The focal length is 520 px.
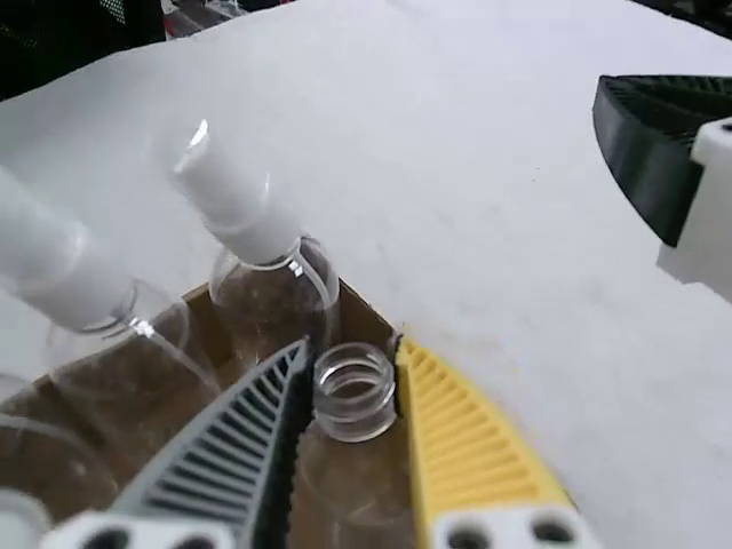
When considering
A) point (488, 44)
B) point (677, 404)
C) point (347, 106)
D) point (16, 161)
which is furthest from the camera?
point (488, 44)

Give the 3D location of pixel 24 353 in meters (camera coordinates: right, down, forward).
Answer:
(-0.171, 0.039, 0.257)

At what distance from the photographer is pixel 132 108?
0.41 meters

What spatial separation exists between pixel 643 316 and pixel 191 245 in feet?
0.86

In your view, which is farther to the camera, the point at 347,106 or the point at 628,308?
the point at 347,106

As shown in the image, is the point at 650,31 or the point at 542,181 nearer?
the point at 542,181

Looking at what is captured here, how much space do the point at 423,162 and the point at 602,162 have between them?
132 millimetres

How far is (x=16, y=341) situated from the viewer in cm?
26.2

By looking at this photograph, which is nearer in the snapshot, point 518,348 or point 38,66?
point 518,348

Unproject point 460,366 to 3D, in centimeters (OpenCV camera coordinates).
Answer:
(4.7, 4.6, 26.0)

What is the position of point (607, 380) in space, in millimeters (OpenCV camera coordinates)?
(119, 52, 258)

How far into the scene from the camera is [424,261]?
1.014 ft

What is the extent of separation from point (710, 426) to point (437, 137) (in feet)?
0.85

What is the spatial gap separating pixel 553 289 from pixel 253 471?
9.59 inches

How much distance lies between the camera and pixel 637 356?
26.8 centimetres

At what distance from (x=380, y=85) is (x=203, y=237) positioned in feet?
0.73

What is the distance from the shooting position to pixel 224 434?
96mm

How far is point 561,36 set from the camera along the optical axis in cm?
53.0

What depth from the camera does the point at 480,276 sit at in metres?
0.30

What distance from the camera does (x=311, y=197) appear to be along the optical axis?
34.6cm

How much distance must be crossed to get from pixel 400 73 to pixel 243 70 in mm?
140

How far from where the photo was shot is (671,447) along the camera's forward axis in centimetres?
23.5

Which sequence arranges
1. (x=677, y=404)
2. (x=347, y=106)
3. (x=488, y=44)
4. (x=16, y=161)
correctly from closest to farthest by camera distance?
(x=677, y=404)
(x=16, y=161)
(x=347, y=106)
(x=488, y=44)
